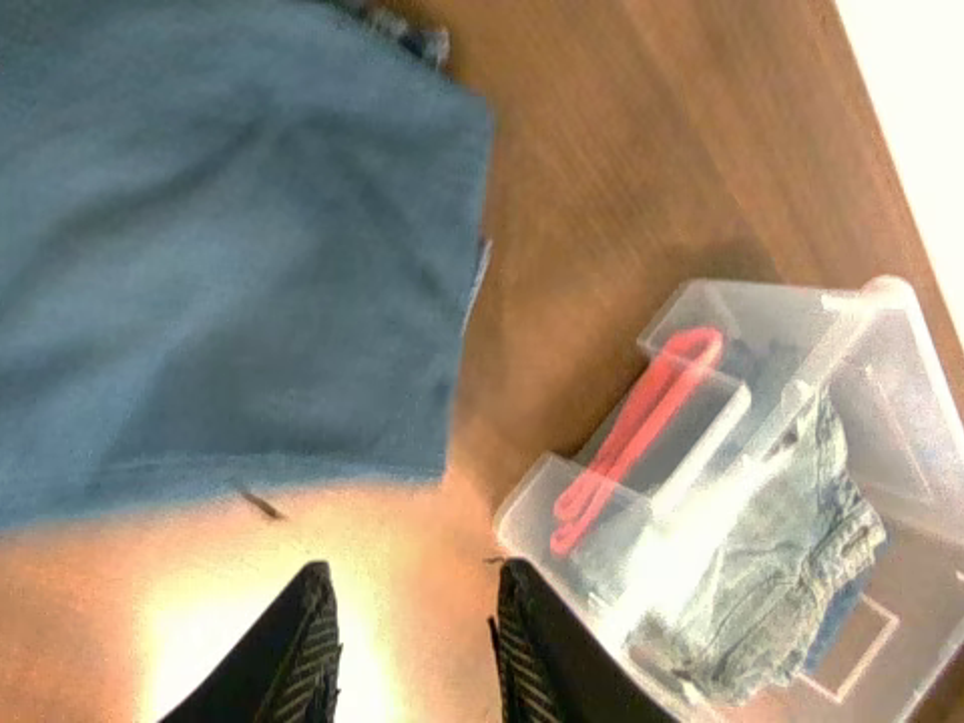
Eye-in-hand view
Operator: Determine if the container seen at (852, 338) is positioned left of the end effector.
Robot: no
Operator: Compute the distance between the fingertips and the denim seen at (133, 197). In inches, please. Roughly is fine. Digits only.
Robot: 9
Operator: Robot, how far forward along the approach axis is the container from your fingertips, in inches? Roughly is fine. Digits only.
Robot: 10
